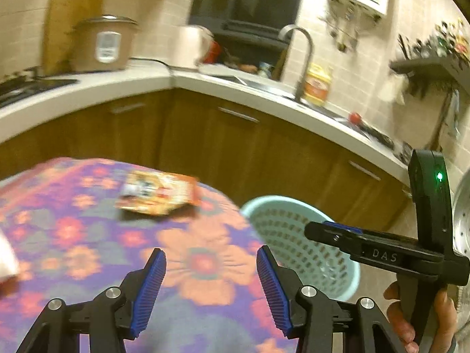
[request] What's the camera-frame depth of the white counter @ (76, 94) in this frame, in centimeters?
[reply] 35.4
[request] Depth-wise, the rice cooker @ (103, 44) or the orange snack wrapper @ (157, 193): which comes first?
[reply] orange snack wrapper
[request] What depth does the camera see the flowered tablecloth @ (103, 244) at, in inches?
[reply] 8.3
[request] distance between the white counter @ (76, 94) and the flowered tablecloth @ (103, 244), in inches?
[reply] 14.7
